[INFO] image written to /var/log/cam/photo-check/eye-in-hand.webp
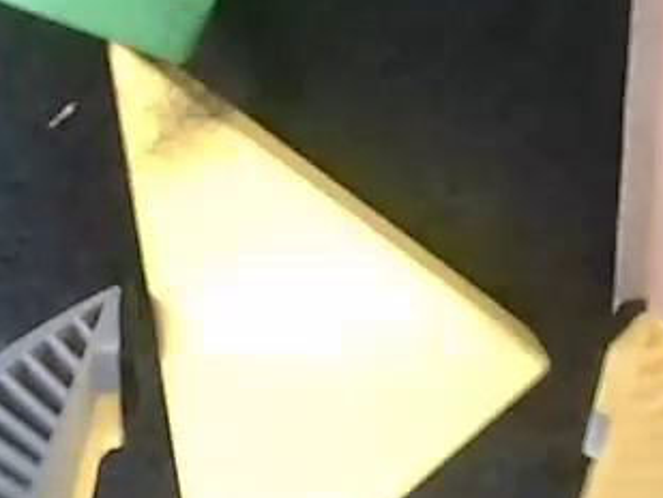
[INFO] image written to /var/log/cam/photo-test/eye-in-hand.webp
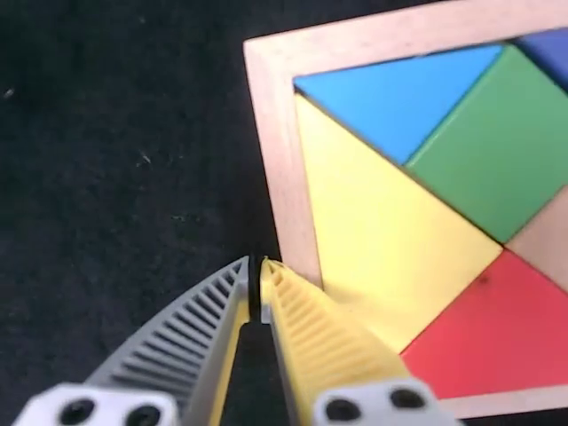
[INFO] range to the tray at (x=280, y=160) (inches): 4
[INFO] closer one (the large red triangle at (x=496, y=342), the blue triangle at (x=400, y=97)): blue triangle
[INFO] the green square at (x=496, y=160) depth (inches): 4
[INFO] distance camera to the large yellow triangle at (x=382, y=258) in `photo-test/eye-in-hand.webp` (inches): 4
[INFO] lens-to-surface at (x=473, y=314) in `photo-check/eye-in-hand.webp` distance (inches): 5
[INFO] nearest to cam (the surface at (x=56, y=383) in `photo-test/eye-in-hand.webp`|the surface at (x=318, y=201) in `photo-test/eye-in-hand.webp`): surface at (x=318, y=201) in `photo-test/eye-in-hand.webp`
